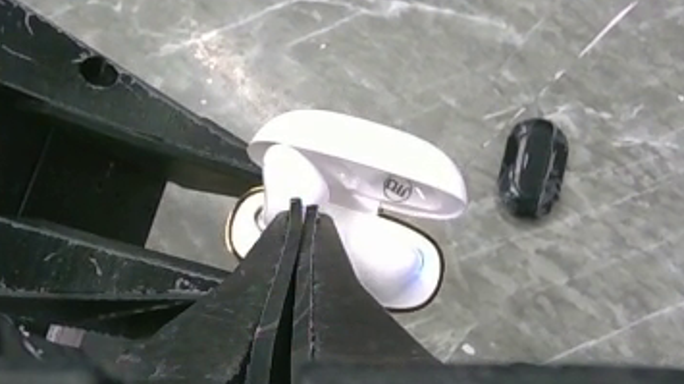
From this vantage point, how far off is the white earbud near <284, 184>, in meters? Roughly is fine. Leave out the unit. 0.17
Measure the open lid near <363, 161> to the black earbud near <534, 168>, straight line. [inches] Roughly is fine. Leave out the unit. 13
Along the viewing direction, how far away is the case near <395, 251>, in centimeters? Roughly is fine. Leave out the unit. 18
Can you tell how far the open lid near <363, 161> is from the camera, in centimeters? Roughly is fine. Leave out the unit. 17
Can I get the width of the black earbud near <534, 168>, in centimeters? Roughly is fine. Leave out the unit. 4
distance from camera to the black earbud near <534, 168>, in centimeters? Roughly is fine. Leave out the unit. 48
